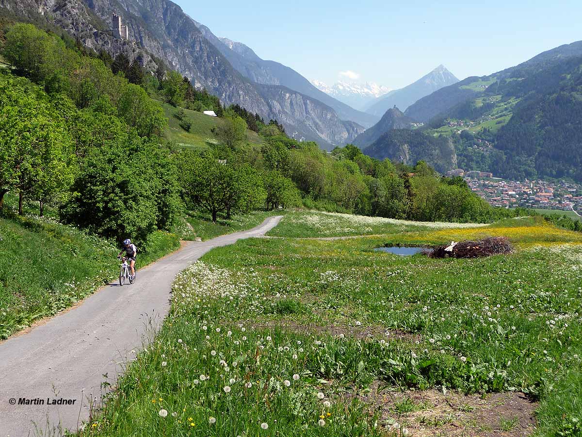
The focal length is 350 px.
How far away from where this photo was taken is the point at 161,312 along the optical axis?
13172mm

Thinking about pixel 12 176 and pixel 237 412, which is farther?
pixel 12 176

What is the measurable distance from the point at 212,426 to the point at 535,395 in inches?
212

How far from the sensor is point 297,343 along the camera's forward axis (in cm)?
813

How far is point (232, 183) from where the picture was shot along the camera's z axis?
54.3 metres

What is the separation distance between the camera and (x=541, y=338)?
26.3ft

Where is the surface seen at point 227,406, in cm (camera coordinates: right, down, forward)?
(-97, 286, 531)

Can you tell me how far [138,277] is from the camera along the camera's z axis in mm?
20172

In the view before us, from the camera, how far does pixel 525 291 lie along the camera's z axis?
14148mm

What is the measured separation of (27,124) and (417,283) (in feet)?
76.8

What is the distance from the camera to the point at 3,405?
6.37 m

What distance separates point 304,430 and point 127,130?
85517 millimetres

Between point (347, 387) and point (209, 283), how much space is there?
1148 centimetres

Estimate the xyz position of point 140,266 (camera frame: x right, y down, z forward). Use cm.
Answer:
(-1034, 331, 2398)

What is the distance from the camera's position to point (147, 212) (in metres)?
26.1

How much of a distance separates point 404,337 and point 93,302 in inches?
489

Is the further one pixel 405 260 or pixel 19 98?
pixel 405 260

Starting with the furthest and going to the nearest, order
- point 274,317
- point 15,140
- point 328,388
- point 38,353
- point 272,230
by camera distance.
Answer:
point 272,230 → point 15,140 → point 274,317 → point 38,353 → point 328,388

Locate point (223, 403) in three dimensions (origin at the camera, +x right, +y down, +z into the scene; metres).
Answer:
(-1.05, 2.90, 5.47)

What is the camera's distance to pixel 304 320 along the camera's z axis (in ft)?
37.5

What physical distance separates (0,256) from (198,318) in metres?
9.47

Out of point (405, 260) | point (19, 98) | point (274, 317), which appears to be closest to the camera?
point (274, 317)

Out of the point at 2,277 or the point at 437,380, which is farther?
the point at 2,277
